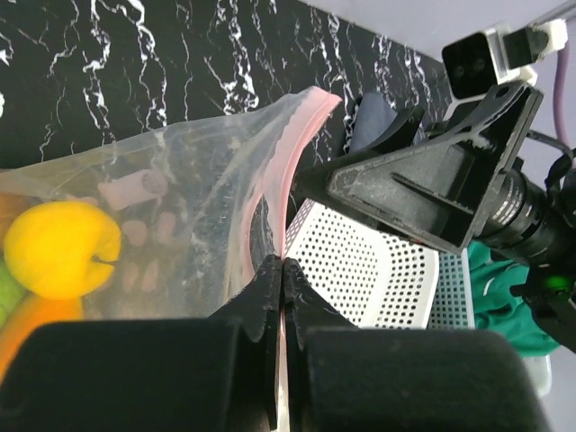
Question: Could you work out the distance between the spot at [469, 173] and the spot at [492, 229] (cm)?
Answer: 6.0cm

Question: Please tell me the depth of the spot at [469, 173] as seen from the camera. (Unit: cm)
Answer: 19.7cm

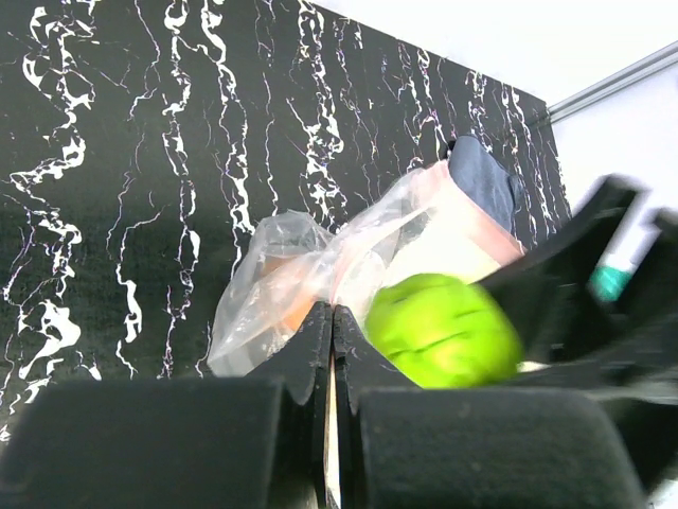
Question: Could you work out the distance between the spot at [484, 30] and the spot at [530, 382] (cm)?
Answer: 66.7cm

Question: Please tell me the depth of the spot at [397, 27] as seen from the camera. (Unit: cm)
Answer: 61.9cm

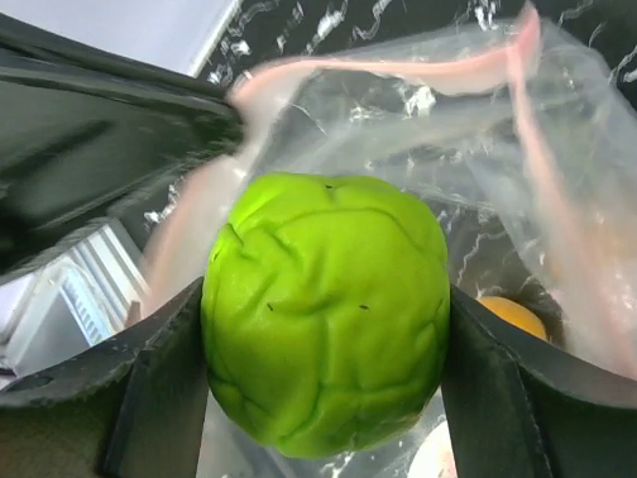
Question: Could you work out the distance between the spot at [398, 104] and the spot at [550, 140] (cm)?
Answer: 12.2cm

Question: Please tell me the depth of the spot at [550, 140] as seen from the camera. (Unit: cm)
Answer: 33.9cm

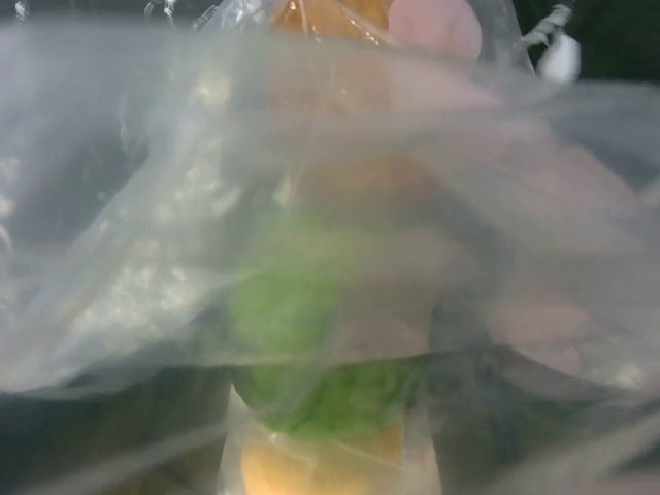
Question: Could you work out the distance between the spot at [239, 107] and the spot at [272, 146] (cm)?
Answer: 2.2cm

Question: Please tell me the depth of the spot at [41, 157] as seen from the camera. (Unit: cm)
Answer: 23.8cm

